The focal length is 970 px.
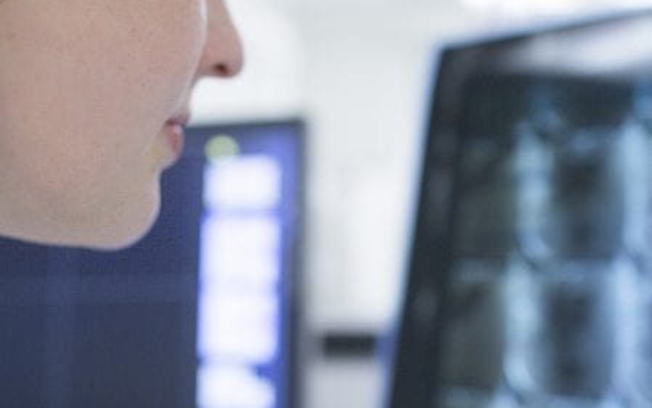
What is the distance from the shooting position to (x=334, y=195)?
9.82 feet

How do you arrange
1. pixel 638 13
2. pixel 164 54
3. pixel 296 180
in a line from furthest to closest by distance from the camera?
pixel 296 180
pixel 638 13
pixel 164 54

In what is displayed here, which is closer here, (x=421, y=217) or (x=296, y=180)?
(x=421, y=217)

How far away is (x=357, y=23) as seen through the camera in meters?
6.60

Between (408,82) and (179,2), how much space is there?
6003mm

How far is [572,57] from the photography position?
2.48ft

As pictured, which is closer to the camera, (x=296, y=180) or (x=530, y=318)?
(x=530, y=318)

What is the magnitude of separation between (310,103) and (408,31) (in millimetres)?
1008

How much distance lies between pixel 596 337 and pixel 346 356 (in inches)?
30.1

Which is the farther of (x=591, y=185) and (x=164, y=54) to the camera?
(x=591, y=185)

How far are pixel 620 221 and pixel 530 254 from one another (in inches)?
3.2

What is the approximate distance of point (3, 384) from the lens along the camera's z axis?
1265 millimetres

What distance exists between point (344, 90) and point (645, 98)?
19.6 ft

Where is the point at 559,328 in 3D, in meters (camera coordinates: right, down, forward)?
(0.18, 0.10, 0.74)

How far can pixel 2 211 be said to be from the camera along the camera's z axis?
23.1 inches

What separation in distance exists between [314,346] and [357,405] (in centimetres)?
14

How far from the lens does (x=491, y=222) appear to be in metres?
0.80

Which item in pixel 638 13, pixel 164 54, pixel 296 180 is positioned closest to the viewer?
pixel 164 54

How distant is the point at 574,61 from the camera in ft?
2.48

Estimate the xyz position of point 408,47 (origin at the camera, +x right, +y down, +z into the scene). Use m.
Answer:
(0.57, -1.07, 6.68)

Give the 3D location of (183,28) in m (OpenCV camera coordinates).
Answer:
(-0.08, -0.10, 0.58)

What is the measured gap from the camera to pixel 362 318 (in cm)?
159

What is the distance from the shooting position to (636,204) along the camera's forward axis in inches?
28.2
